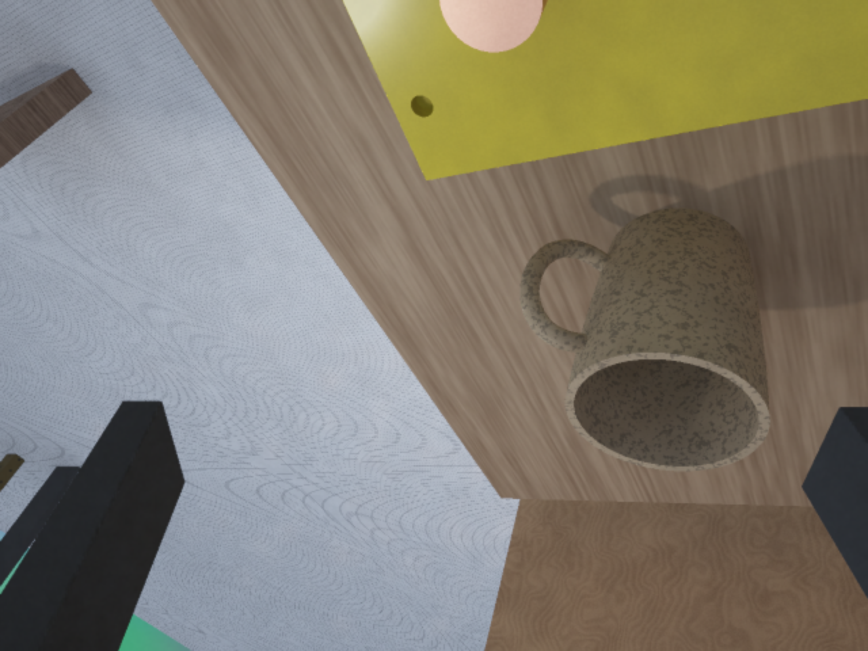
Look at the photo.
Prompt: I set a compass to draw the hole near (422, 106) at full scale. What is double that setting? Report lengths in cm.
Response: 1

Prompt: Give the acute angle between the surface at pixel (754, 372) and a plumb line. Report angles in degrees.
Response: 1

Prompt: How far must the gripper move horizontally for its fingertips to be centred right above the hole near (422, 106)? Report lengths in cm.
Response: 10

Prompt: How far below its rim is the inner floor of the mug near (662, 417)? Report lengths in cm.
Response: 10

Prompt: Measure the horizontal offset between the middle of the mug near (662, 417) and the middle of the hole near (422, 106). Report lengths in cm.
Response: 17

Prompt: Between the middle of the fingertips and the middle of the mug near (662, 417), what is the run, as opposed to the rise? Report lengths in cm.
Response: 20

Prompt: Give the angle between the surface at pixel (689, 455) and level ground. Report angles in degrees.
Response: 89

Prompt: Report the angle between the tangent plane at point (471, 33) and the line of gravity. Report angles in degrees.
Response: 90

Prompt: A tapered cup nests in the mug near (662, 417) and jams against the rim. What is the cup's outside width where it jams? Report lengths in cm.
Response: 8

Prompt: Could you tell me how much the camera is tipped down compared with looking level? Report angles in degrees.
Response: 39

